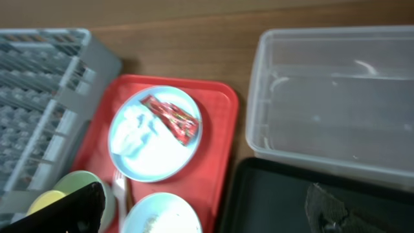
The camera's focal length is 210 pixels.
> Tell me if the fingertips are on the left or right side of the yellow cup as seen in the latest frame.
right
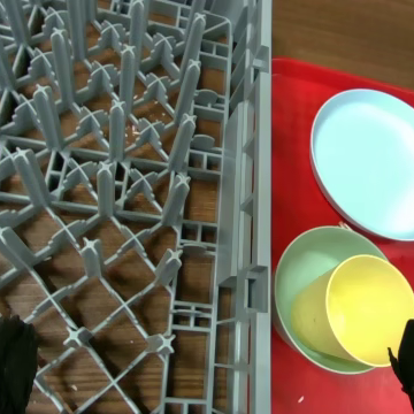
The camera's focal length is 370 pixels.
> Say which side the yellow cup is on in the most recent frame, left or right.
right
